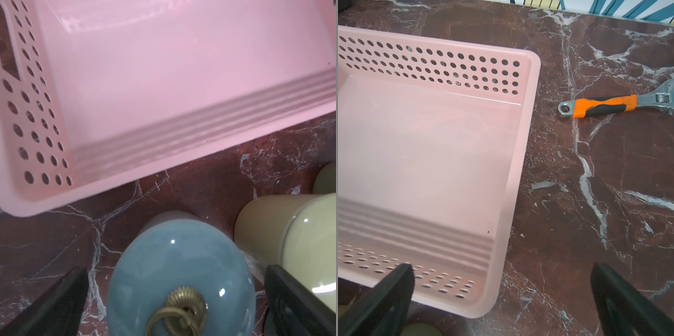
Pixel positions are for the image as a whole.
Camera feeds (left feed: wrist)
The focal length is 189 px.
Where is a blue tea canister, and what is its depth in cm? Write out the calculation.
Location: (181, 271)
Endpoints: (112, 273), (251, 273)
Size in pixels = 251 - 112 = 139 px
Actual size: about 6.3 cm
Depth = focal length * actual size / size in pixels = 189 * 6.3 / 139 = 8.6 cm
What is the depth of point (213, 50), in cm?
21.0
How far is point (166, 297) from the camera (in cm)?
7.8
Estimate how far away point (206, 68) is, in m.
0.207
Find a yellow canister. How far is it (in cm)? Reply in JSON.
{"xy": [329, 241], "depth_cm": 10.5}
